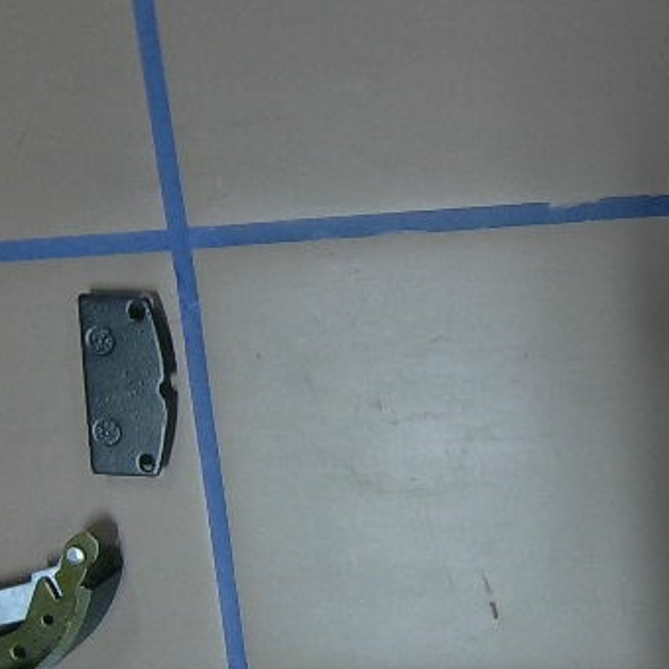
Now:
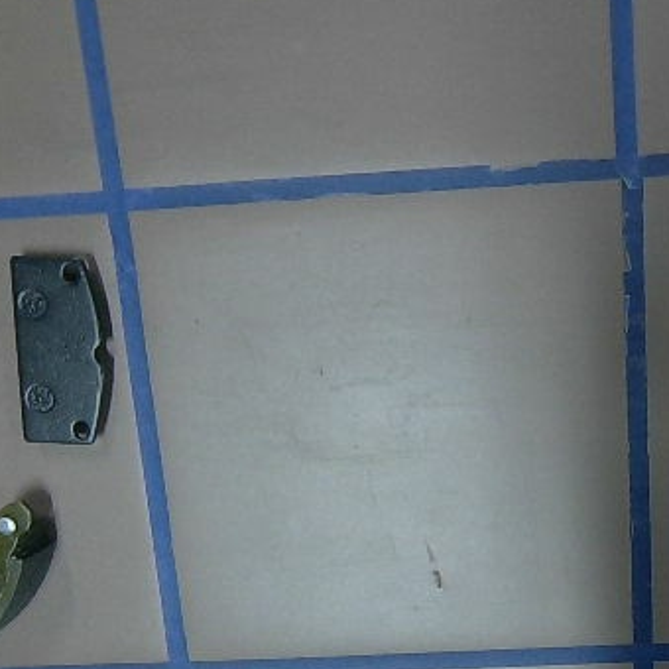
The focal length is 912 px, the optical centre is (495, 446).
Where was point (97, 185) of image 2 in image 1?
[161, 224]
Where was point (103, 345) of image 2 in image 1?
[167, 380]
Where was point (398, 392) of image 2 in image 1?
[456, 426]
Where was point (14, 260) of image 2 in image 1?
[82, 298]
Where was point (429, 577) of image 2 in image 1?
[486, 608]
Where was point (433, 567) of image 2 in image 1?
[490, 598]
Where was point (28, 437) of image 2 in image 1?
[95, 470]
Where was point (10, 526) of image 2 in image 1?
[79, 555]
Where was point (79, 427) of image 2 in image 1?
[144, 460]
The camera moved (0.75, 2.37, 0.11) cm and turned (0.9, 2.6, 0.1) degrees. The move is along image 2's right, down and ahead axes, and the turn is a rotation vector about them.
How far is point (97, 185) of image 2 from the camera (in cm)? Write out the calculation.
Match in image 1: (161, 224)
Lens distortion: small
Without the rotation = (161, 224) rotated by (-0.9, -2.6, -0.1) degrees = (114, 236)
Shift in y = 236 − 185 = 51 px
Pixels from centre = 236 − 446 = -210 px
Depth = (focal length × move down − pixels from centre × move ahead) / shift = (912 × 2.37 − (-210) × 0.11) / 51 = (2161.44 − (-23.1)) / 51 = 2184.54 / 51 = 42.8 cm
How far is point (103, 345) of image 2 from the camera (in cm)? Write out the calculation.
Match in image 1: (167, 380)
Lens distortion: small
Without the rotation = (167, 380) rotated by (-0.9, -2.6, -0.1) degrees = (120, 394)
Shift in y = 394 − 345 = 49 px
Pixels from centre = 394 − 446 = -52 px
Depth = (focal length × move down − pixels from centre × move ahead) / shift = (912 × 2.37 − (-52) × 0.11) / 49 = (2161.44 − (-5.72)) / 49 = 2167.16 / 49 = 44.2 cm
